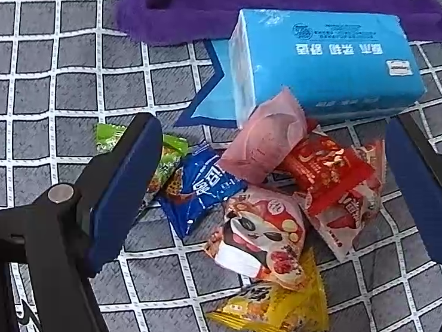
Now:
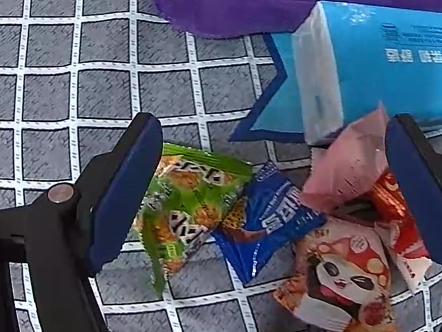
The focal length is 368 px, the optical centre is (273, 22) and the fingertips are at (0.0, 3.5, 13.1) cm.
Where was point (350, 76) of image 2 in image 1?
[263, 68]
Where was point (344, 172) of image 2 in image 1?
[256, 143]
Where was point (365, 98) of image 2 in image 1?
[275, 85]
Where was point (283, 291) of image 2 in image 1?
[209, 243]
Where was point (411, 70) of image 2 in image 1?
[321, 61]
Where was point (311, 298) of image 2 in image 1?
[227, 246]
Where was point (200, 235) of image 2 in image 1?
[147, 201]
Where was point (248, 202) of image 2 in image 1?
[183, 172]
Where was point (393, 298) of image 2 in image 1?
[320, 265]
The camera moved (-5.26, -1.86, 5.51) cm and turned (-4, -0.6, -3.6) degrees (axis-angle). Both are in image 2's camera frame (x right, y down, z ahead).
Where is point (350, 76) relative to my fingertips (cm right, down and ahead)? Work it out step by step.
In image 1: (263, 68)
Lens distortion: small
Corrected for the turn = (263, 68) rotated by (4, 0.6, 3.6) degrees = (265, 42)
Shift in x = 265 - 350 = -85 px
Pixels from centre = 265 - 273 = -8 px
Depth = (focal length * move right - pixels from centre * move ahead) / shift = (368 * (-5.26) - (-8) * 5.51) / (-85) = (-1935.68 - (-44.08)) / (-85) = -1891.6 / (-85) = 22.3 cm
Right of the camera: about 4.8 cm
Down from the camera: about 3.4 cm
Offset = (right, down, depth) - fingertips = (4.8, 3.4, 22.3) - (0.0, 3.5, 13.1) = (4.8, -0.1, 9.2) cm
Between the fingers? no
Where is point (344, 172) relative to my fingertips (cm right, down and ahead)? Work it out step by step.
In image 1: (256, 143)
Lens distortion: too large to triangulate
Depth by eye: about 18.9 cm
Right of the camera: about 4.0 cm
Down from the camera: about 8.3 cm
Offset = (right, down, depth) - fingertips = (4.0, 8.3, 18.9) - (0.0, 3.5, 13.1) = (4.0, 4.8, 5.8) cm
Between the fingers? no
